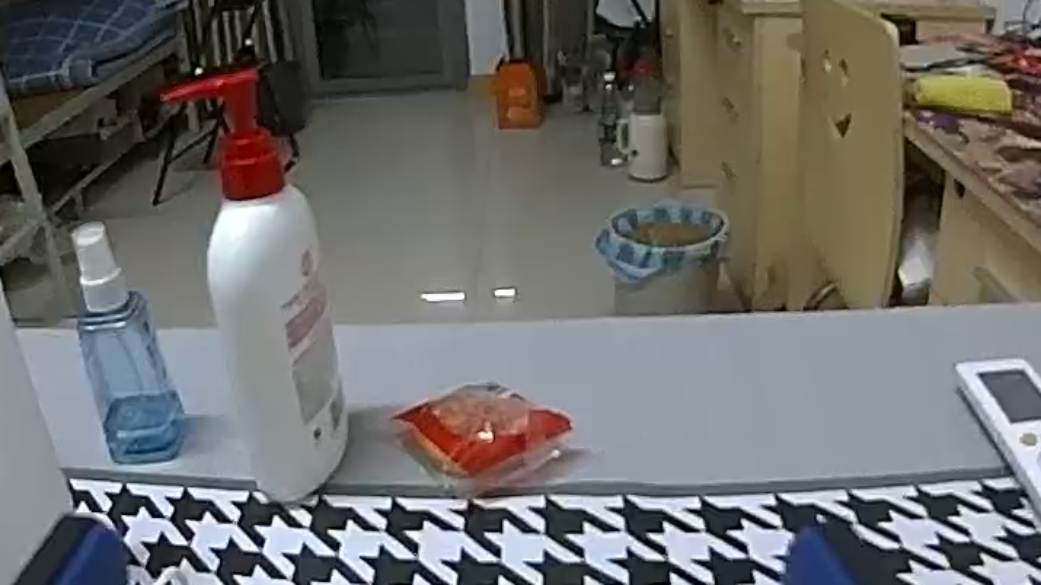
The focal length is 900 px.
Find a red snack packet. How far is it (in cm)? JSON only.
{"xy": [485, 434], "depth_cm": 41.2}
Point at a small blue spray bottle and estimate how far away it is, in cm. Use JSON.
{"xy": [125, 354], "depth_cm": 42.8}
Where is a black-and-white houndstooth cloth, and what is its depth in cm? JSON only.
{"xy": [599, 572], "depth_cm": 35.7}
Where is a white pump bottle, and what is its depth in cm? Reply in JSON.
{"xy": [278, 339], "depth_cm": 38.0}
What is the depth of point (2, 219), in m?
2.219
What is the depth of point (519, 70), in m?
3.354
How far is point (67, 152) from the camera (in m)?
3.149
